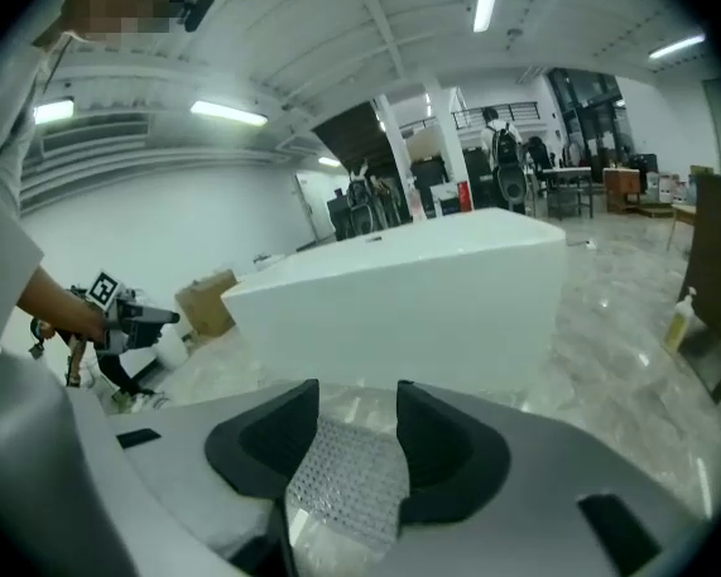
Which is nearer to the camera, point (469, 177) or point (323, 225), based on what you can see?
point (469, 177)

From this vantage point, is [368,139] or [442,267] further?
[368,139]

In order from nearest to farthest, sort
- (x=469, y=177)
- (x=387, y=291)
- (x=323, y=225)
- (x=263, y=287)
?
(x=387, y=291), (x=263, y=287), (x=469, y=177), (x=323, y=225)

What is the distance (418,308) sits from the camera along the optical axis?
54.1 cm

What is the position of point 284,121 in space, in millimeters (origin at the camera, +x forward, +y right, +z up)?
(2666, -1366, 3026)

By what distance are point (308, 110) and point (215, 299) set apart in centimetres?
342.2

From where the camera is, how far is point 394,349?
25.72 inches

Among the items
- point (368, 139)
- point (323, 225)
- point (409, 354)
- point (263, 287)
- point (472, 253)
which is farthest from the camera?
point (323, 225)

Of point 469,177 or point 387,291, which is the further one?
point 469,177

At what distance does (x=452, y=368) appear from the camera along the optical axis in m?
0.61

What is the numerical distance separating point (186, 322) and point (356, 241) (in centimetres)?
281.7

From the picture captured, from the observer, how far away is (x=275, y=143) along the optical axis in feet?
10.57

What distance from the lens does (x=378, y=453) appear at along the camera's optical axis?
1.867 ft

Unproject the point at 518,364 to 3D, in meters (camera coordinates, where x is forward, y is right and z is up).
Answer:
(0.508, 0.524, -0.253)

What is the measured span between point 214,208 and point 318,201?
3.35 m

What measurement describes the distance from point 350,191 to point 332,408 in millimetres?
2538

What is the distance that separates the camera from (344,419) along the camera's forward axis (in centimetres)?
74.7

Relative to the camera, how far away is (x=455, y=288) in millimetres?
475

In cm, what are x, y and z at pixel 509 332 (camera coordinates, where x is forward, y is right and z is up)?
(47.2, 43.5, -13.0)

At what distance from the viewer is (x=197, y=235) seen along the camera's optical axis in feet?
7.91

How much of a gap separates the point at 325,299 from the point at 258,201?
3999 millimetres

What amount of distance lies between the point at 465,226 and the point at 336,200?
3308 mm

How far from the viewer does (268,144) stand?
3.16 meters
